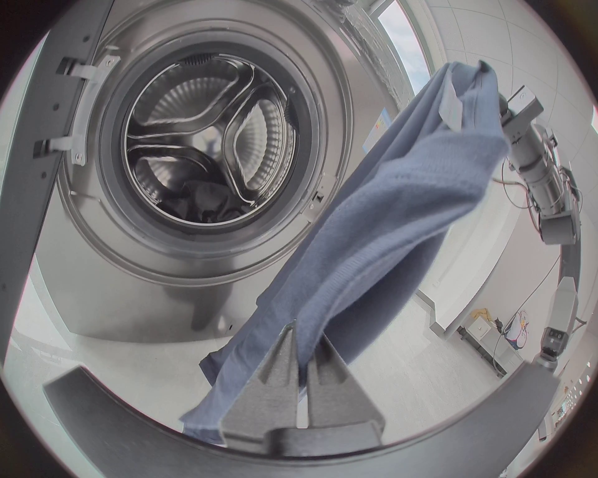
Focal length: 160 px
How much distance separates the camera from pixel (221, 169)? 42.2 centimeters
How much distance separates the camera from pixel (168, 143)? 31.4 centimeters
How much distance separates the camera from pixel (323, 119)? 22.6 centimeters
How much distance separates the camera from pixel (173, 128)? 30.1 centimeters
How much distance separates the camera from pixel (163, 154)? 32.1 centimeters
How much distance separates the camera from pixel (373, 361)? 57.8 centimeters
